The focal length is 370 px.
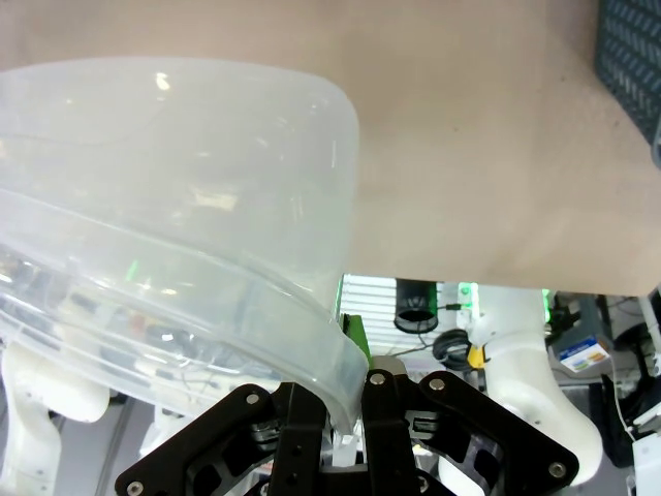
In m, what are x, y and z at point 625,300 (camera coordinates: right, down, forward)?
(1.705, 0.256, 1.687)

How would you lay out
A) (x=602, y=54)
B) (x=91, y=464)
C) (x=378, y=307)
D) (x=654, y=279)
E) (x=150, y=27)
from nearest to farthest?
(x=602, y=54) < (x=150, y=27) < (x=654, y=279) < (x=378, y=307) < (x=91, y=464)

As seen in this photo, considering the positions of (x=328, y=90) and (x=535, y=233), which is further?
(x=535, y=233)

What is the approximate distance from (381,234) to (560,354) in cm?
147.7

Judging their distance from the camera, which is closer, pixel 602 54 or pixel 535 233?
pixel 602 54

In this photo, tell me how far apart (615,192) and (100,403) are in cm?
81.3

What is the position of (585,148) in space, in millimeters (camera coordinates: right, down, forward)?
(251, -106, 300)

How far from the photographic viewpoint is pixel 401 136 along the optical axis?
1.096 ft

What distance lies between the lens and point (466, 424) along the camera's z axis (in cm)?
8.9

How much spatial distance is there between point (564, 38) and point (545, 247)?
0.25 m

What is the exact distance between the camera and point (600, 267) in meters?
0.41

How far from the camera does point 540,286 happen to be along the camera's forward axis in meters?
0.46

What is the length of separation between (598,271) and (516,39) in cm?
33.9

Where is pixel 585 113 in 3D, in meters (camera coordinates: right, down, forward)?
(0.236, -0.133, 0.274)

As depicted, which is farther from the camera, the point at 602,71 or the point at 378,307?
the point at 378,307

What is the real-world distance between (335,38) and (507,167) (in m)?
0.20

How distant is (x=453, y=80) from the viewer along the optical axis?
28.3cm

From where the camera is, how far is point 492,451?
3.22 inches

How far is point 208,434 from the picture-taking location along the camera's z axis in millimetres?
88

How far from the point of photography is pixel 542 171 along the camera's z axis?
1.088ft

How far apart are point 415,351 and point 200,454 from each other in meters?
0.87

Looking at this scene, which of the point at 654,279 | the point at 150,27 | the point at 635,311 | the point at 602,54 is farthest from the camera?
the point at 635,311

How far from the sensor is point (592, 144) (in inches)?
11.63
